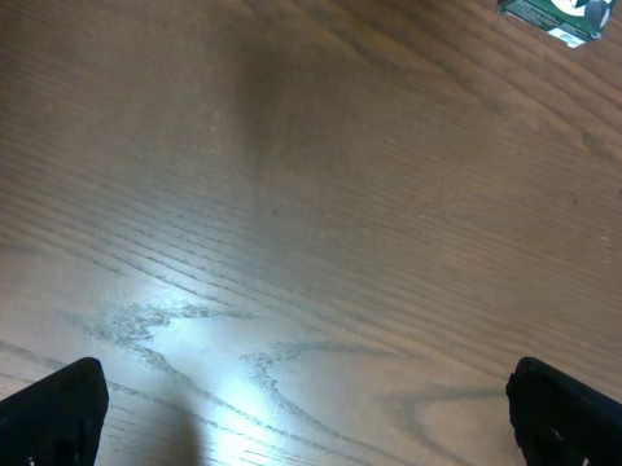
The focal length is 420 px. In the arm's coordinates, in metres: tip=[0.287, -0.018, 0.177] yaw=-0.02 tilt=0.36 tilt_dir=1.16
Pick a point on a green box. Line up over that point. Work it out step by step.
Green box: at (573, 20)
Spot straight below the gripper: (261, 250)
Offset right in the picture ≈ 0.191 m
Offset up in the picture ≈ 0.147 m
Picture right, in the arm's axes = (cos(yaw), sin(yaw)) = (cos(-0.02), sin(-0.02)) = (1.000, -0.020)
Picture up, in the arm's axes = (-sin(yaw), cos(yaw)) = (0.020, 1.000)
Move = offset right × picture right + offset up × picture up = 0.191 × (1.000, -0.020) + 0.147 × (0.020, 1.000) = (0.194, 0.143) m
New position = tip + move = (0.287, -0.018) + (0.194, 0.143) = (0.481, 0.125) m
Length of the move = √(0.194² + 0.143²) = 0.241 m
Lined up before the move (within 0.02 m)? 0.241 ≥ 0.02, so no
